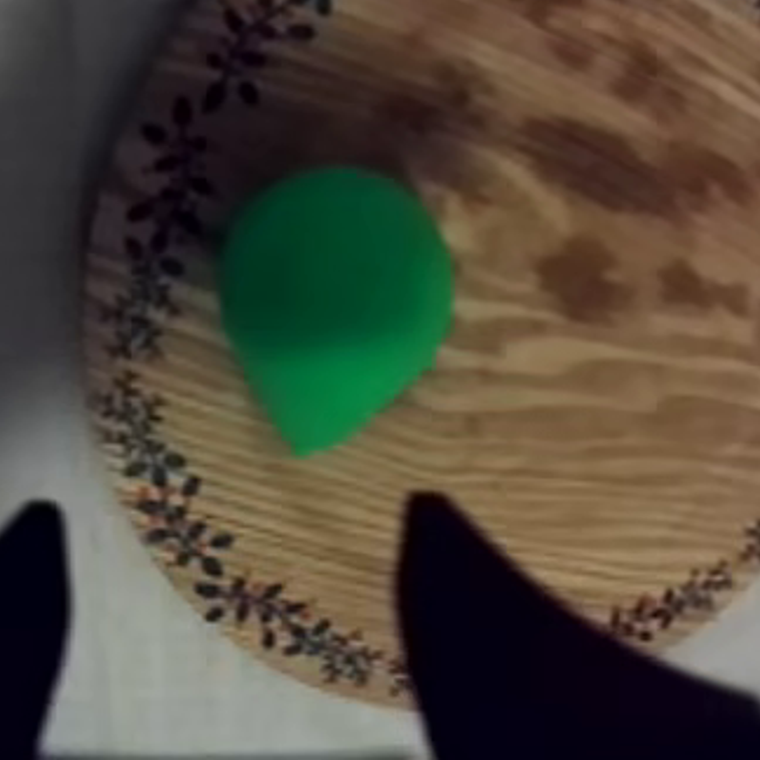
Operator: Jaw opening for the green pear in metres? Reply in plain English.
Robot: A gripper closing on the green pear needs an opening of about 0.062 m.
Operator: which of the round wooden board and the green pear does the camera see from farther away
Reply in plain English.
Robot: Of the round wooden board and the green pear, the more distant from the viewpoint is the round wooden board.
